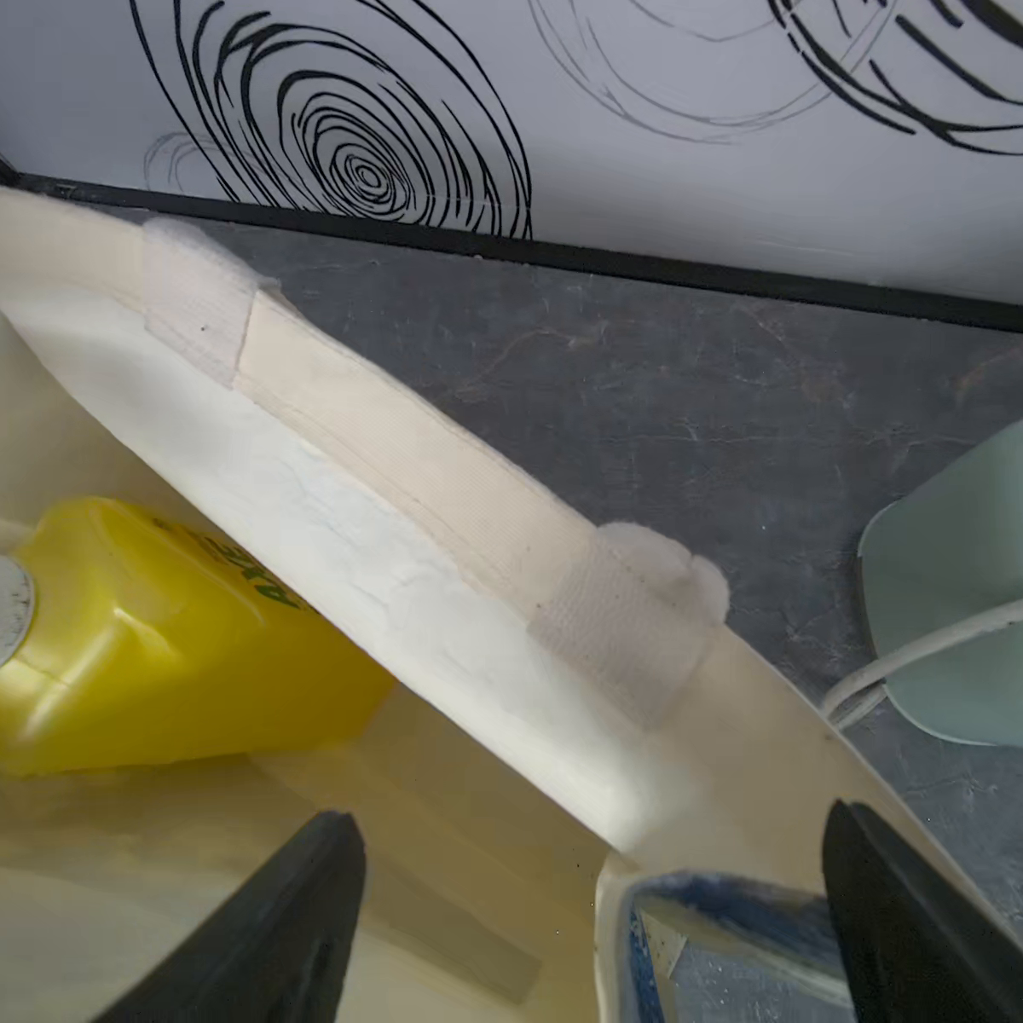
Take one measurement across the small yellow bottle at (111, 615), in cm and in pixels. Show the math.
Actual span ≈ 9.1 cm
Edge pixels: (101, 499), (125, 764)
Span in pixels = sqrt((125 - 101)^2 + (764 - 499)^2) = 266 px
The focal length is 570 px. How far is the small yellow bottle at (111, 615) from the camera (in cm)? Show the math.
Depth = focal length * actual span / span in pixels = 570 * 9.1 / 266 = 19.5 cm
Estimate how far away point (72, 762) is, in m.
0.194
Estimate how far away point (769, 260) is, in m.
0.453
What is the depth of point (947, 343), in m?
0.408
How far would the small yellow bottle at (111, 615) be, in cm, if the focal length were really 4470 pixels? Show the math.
Depth = focal length * actual span / span in pixels = 4470 * 9.1 / 266 = 152.9 cm
